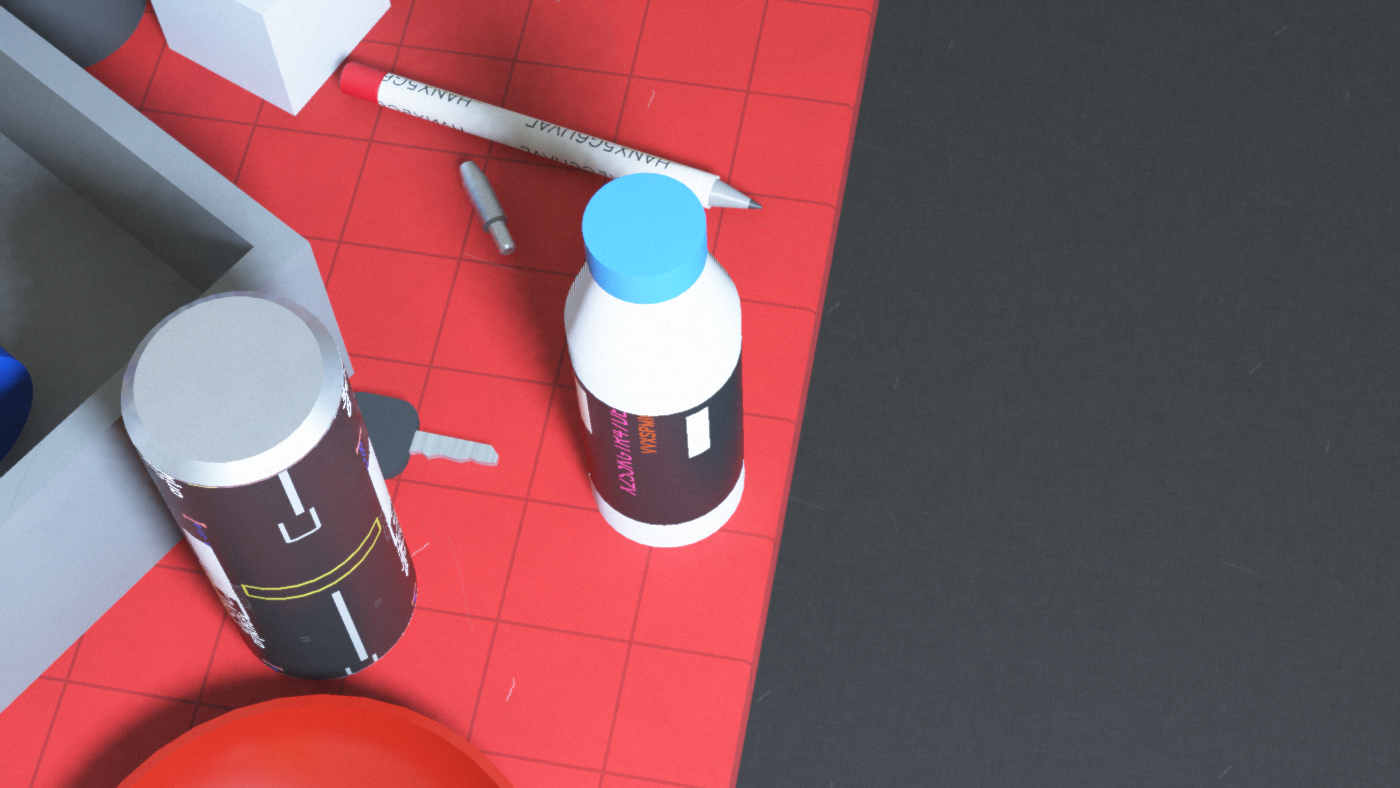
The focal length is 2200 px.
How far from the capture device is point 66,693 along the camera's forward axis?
627mm

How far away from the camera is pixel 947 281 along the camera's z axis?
145.2 cm

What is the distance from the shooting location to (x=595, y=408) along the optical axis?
22.86 inches

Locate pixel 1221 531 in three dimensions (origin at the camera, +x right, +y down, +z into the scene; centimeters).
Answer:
(32.3, 8.5, 136.1)

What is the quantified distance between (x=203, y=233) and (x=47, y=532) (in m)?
0.10

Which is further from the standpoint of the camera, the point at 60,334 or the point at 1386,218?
the point at 1386,218

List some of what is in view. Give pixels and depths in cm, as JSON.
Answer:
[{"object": "bottle", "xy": [657, 364], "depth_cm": 55.3}, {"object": "pen", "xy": [529, 133], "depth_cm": 70.2}]

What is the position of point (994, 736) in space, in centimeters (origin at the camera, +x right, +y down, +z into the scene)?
(17.4, 20.3, 130.2)

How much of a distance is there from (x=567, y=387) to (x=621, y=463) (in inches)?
2.93

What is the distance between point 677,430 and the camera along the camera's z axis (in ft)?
1.90

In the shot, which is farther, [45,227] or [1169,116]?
[1169,116]

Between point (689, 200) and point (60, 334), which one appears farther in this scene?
point (60, 334)

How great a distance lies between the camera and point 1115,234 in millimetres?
1466

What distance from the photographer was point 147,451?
1.689 feet

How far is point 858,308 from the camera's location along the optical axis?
1444 mm

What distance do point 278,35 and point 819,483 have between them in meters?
0.75

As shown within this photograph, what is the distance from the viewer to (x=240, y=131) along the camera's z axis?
71.8cm

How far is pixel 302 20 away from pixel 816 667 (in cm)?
71.8
